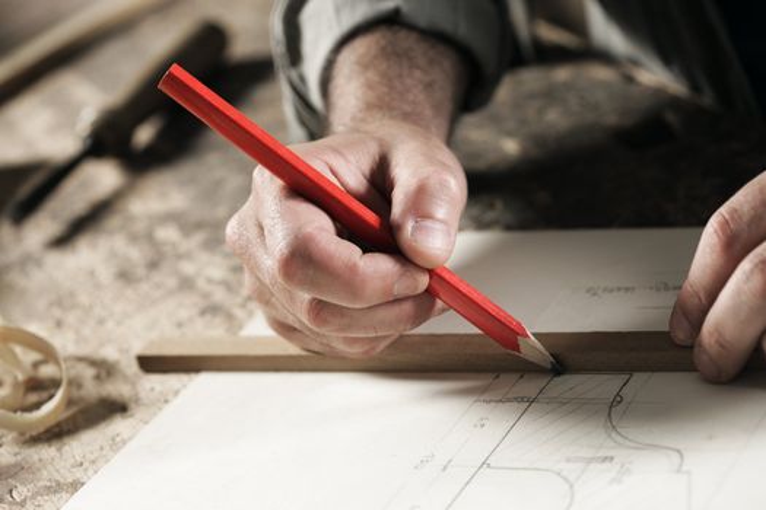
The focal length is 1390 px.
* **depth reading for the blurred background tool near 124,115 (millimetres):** 733
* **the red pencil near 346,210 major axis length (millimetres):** 162
